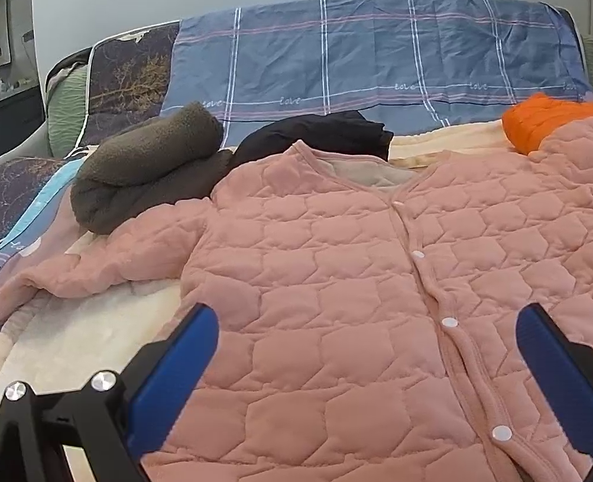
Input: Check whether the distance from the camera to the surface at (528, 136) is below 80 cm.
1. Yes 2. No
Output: 1
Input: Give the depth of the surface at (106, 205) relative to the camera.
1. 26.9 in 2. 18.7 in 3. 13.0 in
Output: 2
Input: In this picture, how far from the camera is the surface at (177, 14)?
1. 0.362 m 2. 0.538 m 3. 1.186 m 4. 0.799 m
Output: 3
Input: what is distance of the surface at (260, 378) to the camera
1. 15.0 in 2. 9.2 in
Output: 2
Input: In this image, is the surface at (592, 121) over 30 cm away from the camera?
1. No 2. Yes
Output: 2
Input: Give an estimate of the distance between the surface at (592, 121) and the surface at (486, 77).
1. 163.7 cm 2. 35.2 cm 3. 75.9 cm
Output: 3
